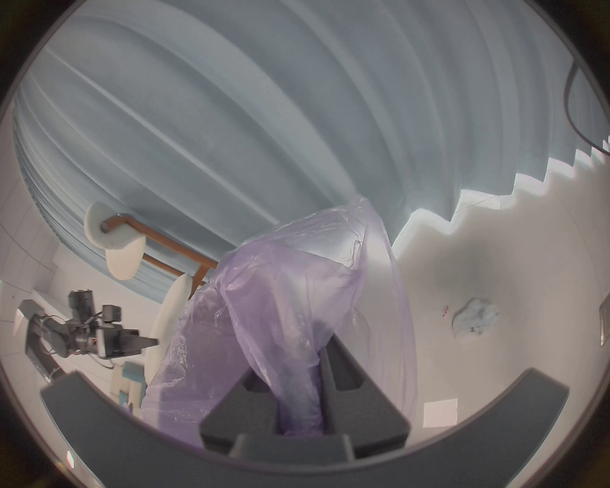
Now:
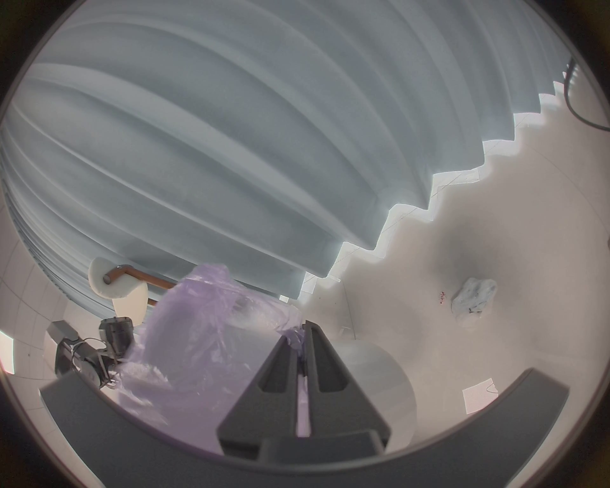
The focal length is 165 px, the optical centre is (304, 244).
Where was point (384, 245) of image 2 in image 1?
[399, 246]
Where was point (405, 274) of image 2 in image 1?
[414, 280]
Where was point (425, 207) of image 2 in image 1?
[449, 219]
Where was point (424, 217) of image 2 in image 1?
[444, 229]
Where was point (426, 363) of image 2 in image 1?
[416, 370]
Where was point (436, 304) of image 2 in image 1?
[438, 315]
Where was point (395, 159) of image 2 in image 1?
[436, 165]
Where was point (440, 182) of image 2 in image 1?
[466, 200]
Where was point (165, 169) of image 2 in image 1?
[194, 115]
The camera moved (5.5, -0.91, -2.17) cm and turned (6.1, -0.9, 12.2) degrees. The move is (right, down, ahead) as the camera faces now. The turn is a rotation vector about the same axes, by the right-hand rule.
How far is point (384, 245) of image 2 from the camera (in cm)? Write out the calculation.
In image 1: (399, 246)
Lens distortion: too large to triangulate
Estimated depth ≈ 52.9 cm
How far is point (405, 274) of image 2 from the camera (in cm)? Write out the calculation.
In image 1: (414, 280)
Lens distortion: too large to triangulate
Estimated depth ≈ 43.1 cm
